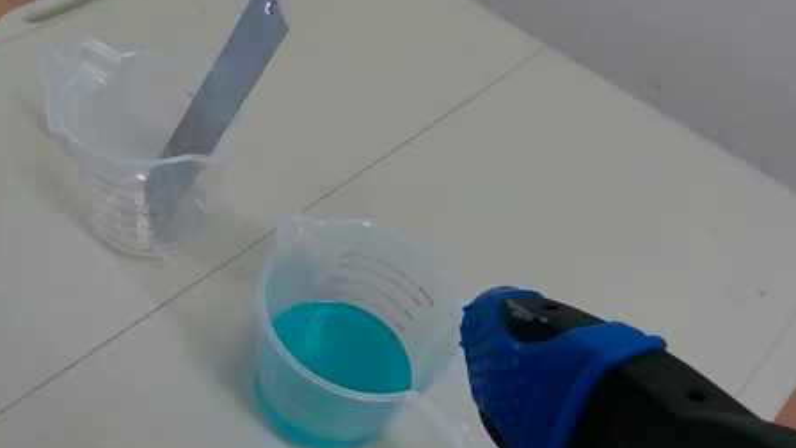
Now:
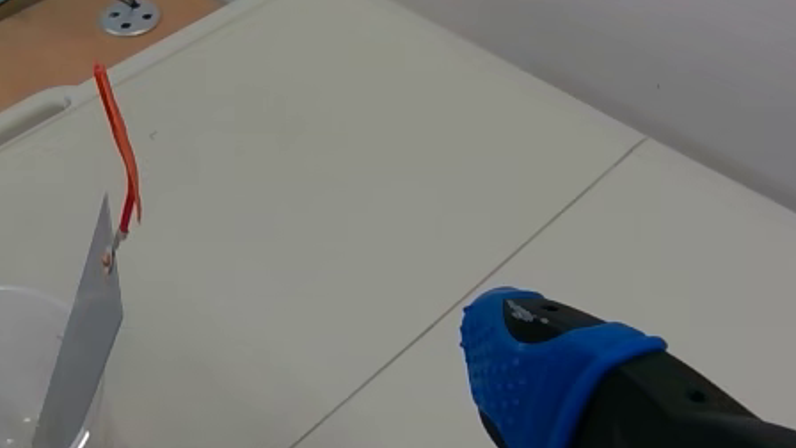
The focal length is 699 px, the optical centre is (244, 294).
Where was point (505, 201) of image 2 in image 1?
[455, 75]
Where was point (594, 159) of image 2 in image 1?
[514, 55]
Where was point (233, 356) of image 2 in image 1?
[276, 149]
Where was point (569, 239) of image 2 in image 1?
[497, 100]
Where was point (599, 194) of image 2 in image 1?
[517, 76]
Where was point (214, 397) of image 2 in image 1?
[265, 171]
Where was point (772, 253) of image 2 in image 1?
[623, 119]
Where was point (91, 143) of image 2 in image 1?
[157, 9]
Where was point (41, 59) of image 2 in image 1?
out of view
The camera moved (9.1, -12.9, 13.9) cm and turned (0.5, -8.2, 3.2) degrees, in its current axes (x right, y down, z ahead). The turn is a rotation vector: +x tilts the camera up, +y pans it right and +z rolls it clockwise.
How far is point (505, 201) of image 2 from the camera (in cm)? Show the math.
In image 1: (455, 75)
Lens distortion: small
Corrected for the turn = (455, 75) rotated by (-0.5, 8.2, -3.2) degrees = (556, 55)
Shift in y = 55 - 201 = -146 px
Pixels from centre = 55 - 294 = -239 px
Depth = (focal length * move down - pixels from centre * move ahead) / shift = (699 * (-12.9) - (-239) * 13.9) / (-146) = (-9017.1 - (-3322.1)) / (-146) = -5695 / (-146) = 39.0 cm
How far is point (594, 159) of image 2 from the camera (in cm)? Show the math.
In image 1: (514, 55)
Lens distortion: small
Corrected for the turn = (514, 55) rotated by (-0.5, 8.2, -3.2) degrees = (620, 27)
Shift in y = 27 - 159 = -132 px
Pixels from centre = 27 - 294 = -267 px
Depth = (focal length * move down - pixels from centre * move ahead) / shift = (699 * (-12.9) - (-267) * 13.9) / (-132) = (-9017.1 - (-3711.3)) / (-132) = -5305.8 / (-132) = 40.2 cm
